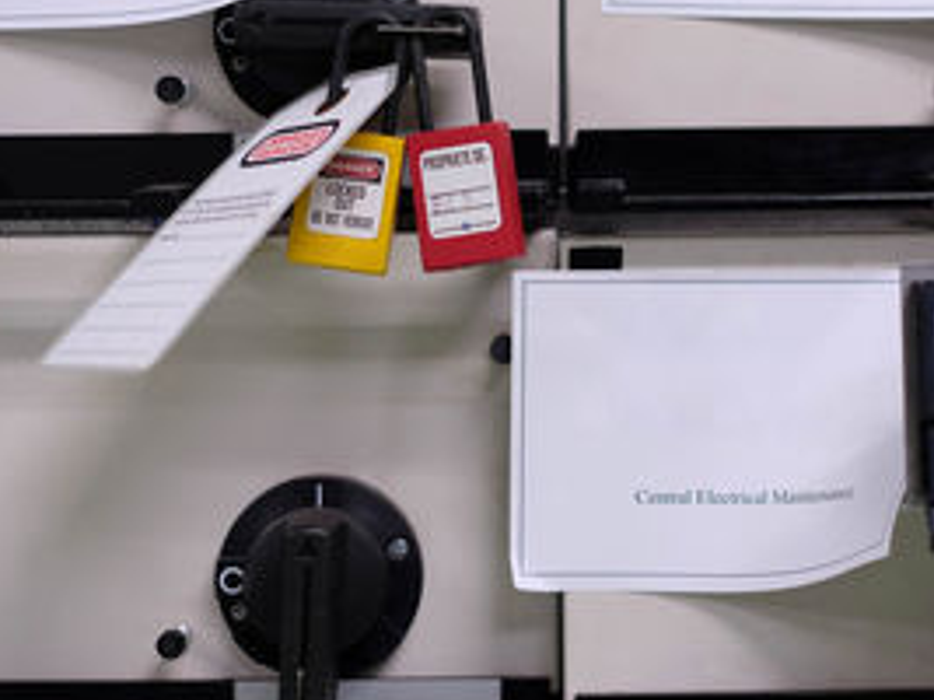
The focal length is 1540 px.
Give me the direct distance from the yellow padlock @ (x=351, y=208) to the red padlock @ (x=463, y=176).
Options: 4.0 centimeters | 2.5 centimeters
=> 4.0 centimeters
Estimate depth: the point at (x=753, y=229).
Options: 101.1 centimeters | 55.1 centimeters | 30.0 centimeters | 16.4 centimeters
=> 55.1 centimeters
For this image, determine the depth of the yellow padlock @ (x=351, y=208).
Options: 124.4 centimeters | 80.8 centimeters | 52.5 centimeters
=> 52.5 centimeters
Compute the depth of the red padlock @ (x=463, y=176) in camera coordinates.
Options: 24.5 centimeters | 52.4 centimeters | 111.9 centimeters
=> 52.4 centimeters
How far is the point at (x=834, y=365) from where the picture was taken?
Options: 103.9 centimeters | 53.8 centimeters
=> 53.8 centimeters
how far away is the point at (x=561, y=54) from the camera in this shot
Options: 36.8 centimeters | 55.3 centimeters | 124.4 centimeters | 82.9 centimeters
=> 55.3 centimeters
